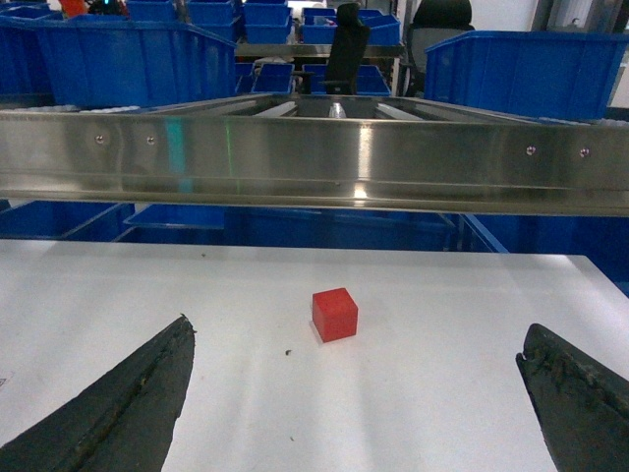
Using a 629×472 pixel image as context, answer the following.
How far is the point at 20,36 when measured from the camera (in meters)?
0.87

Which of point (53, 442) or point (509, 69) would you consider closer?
point (53, 442)

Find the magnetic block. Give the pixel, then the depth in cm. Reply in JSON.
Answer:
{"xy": [335, 314], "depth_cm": 36.3}

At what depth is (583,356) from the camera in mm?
84

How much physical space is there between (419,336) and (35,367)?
35.3 centimetres

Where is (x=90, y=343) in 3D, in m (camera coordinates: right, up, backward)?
(-0.222, -0.094, -0.371)

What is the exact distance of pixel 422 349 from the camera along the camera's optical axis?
1.228ft

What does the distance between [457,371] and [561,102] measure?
775 mm

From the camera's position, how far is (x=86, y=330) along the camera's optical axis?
1.270 feet

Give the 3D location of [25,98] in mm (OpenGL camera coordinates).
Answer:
(-663, 324, -861)

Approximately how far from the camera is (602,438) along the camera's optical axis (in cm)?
7.4

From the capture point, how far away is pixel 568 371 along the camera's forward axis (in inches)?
3.27

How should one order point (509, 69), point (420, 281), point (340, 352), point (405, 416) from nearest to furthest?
point (405, 416) < point (340, 352) < point (420, 281) < point (509, 69)

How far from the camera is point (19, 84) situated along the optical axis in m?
0.89

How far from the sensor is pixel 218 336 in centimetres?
38.2

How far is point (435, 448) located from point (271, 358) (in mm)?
155

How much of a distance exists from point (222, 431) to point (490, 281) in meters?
0.35

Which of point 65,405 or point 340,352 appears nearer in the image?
point 65,405
